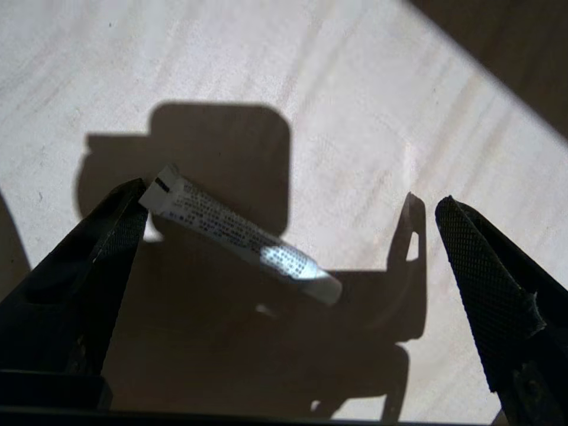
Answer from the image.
Pixel column 185, row 180 sits one hundred twenty-eight millimetres from the camera.
The camera's distance to pixel column 419, row 213 comes out to one hundred fifty-one millimetres.
As the crow flies, pixel column 398, row 180 to the slim white printed tube located at column 242, row 242 is sixty-four millimetres.
Taking depth into account, pixel column 219, row 231 and pixel column 228, row 81 are fifty-one millimetres apart.
The slim white printed tube located at column 242, row 242 appears at a camera distance of one hundred thirty-two millimetres.
The distance from the camera to pixel column 228, row 81 is one hundred twenty-nine millimetres.
The range from the camera to pixel column 531, row 255 is one hundred sixty-four millimetres.
Seen from the camera, pixel column 398, row 180 lies at a depth of one hundred forty-seven millimetres.
